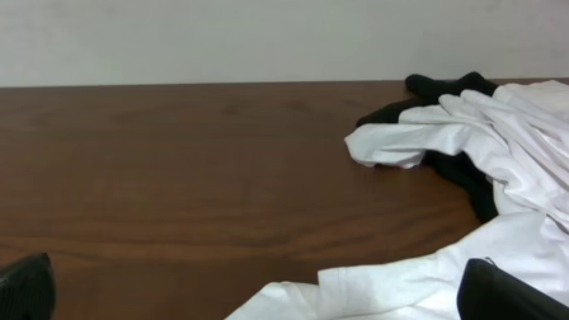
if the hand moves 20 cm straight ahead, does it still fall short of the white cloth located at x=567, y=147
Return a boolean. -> True
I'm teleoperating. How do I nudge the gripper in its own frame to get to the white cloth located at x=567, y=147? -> Right by 28.0 cm; down by 9.0 cm; forward by 26.4 cm
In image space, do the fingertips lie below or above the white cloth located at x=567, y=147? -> Below
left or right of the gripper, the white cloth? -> right
